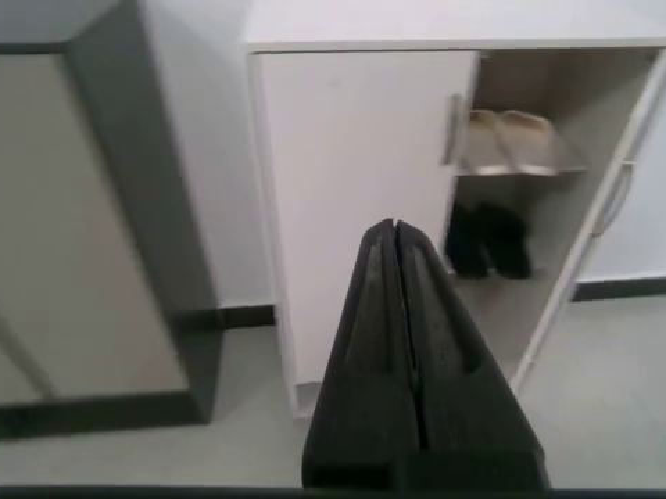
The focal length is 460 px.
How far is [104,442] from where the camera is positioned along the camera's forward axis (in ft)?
2.956

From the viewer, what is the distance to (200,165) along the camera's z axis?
85.4cm

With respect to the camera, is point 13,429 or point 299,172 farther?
point 13,429

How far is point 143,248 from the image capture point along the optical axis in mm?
655

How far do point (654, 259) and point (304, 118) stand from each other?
3.432 ft

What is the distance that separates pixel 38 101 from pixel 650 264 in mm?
1310

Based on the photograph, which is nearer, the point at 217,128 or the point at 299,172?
the point at 299,172

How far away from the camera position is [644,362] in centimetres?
99.8

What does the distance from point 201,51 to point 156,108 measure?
116 mm

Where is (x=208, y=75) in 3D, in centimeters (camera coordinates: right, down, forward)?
(-20.2, -28.6, 75.4)

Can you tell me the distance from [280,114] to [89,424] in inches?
29.88

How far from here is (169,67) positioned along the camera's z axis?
74.5cm

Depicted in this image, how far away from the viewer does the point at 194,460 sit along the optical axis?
87.3 centimetres

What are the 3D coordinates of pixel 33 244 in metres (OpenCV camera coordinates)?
(-0.396, -0.006, 0.619)

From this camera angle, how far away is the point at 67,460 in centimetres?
87.6

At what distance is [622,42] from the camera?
484 mm

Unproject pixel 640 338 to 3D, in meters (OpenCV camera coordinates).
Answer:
(0.746, 0.217, 1.038)

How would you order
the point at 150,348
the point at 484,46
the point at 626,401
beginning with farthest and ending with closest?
the point at 626,401 → the point at 150,348 → the point at 484,46

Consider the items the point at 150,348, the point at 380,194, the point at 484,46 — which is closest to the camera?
the point at 484,46

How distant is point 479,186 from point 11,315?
83.1 centimetres

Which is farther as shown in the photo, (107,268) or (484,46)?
(107,268)

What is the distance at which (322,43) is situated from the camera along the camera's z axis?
1.570ft

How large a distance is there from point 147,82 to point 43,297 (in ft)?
1.157
